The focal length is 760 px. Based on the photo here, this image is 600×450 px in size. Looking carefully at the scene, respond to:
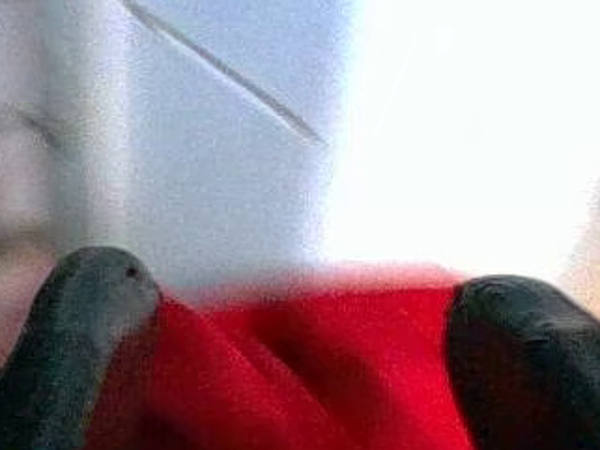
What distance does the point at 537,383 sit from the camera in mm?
75

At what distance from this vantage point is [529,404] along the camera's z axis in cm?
7.6

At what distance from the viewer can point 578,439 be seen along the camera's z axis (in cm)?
6.9

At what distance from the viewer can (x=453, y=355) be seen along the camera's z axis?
96mm

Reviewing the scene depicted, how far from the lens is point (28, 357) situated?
2.72 inches

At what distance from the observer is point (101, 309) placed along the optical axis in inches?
3.09
